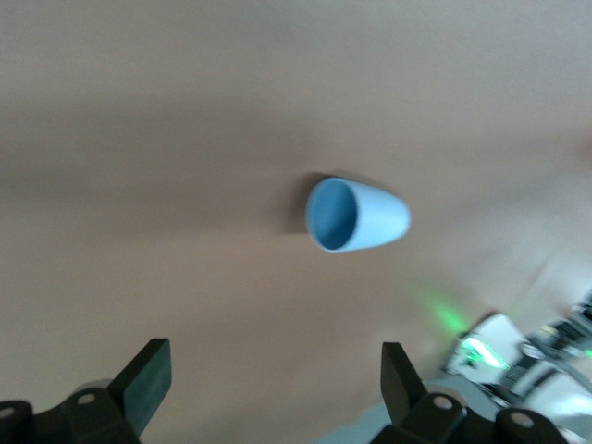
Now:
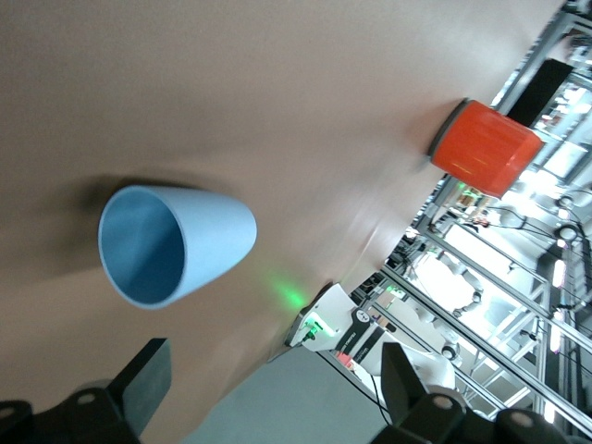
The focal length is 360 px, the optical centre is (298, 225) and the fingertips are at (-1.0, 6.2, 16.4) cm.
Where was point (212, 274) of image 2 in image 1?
[375, 242]
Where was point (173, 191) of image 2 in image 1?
[355, 182]
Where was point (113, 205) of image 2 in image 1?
[318, 188]
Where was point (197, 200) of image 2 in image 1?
[369, 190]
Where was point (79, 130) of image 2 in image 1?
[305, 146]
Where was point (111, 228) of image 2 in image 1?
[316, 203]
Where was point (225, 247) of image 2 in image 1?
[385, 226]
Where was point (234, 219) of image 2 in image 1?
[392, 208]
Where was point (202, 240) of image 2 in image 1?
[371, 215]
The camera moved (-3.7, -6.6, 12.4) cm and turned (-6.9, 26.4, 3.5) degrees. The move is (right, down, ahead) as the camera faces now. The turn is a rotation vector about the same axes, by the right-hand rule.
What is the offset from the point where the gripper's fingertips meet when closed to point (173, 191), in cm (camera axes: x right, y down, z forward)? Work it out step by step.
In image 1: (355, 182)
Lens distortion: small
Corrected for the turn = (355, 182) rotated by (6.9, -26.4, -3.5) degrees = (180, 136)
Disparity in y = 136 - 191 = -55 px
Pixels from centre = 136 - 225 = -89 px
Depth = (focal length · move down - pixels from centre · move ahead) / disparity = (360 · (-6.6) - (-89) · 12.4) / (-55) = (-2376 - (-1103.6)) / (-55) = -1272.4 / (-55) = 23.1 cm
Right of the camera = (x - centre x) · depth / focal length = (173 - 298) · 23.1 / 360 = -8.0 cm
Down from the camera = (y - centre y) · depth / focal length = (191 - 225) · 23.1 / 360 = -2.2 cm
From the fingertips = (right, down, depth) - fingertips = (-8.0, -2.2, 23.1) - (-1.0, 6.2, 16.4) = (-7.0, -8.4, 6.7) cm
Between the fingers? no
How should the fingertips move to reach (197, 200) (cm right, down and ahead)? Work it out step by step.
In image 1: (369, 190)
Lens distortion: small
Corrected for the turn = (369, 190) rotated by (6.9, -26.4, -3.5) degrees = (196, 144)
Disparity in y = 144 - 200 = -56 px
Pixels from centre = 144 - 225 = -81 px
Depth = (focal length · move down - pixels from centre · move ahead) / disparity = (360 · (-6.6) - (-81) · 12.4) / (-56) = (-2376 - (-1004.4)) / (-56) = -1371.6 / (-56) = 24.5 cm
Right of the camera = (x - centre x) · depth / focal length = (197 - 298) · 24.5 / 360 = -6.9 cm
Down from the camera = (y - centre y) · depth / focal length = (200 - 225) · 24.5 / 360 = -1.7 cm
From the fingertips = (right, down, depth) - fingertips = (-6.9, -1.7, 24.5) - (-1.0, 6.2, 16.4) = (-5.9, -7.9, 8.1) cm
Between the fingers? no
